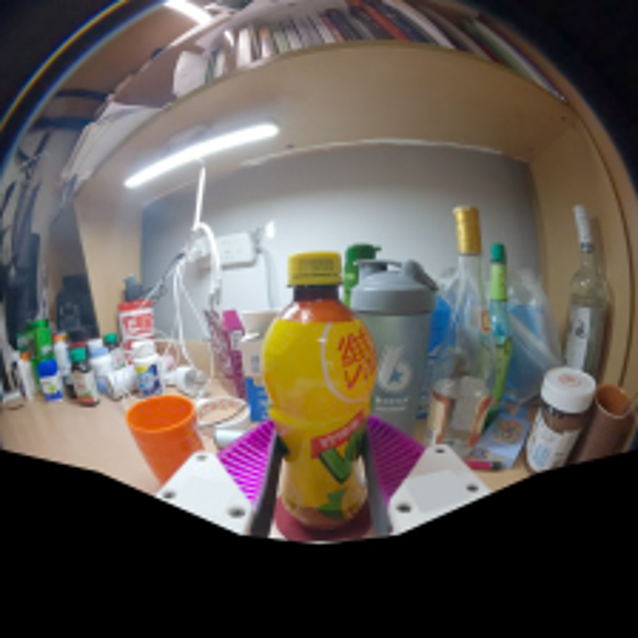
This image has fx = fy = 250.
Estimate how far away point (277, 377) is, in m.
0.096
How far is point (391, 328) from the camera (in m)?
0.225
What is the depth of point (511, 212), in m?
0.449
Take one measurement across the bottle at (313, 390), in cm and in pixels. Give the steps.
Real span ~ 4.4 cm
Edge pixels: (266, 390), (371, 390)
Span in pixels = 371 - 266 = 105 px
